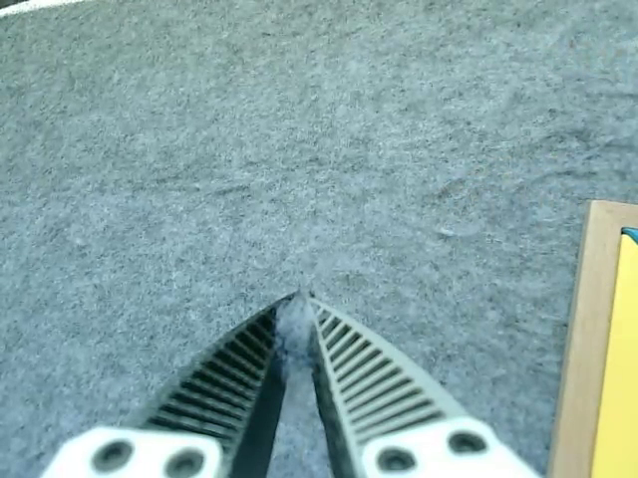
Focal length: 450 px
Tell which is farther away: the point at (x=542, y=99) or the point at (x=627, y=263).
the point at (x=542, y=99)

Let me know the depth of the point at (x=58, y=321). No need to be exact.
8 inches

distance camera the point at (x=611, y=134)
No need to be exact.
7 inches

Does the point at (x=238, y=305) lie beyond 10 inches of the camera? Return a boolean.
false

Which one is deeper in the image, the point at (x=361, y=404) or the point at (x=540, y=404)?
the point at (x=540, y=404)

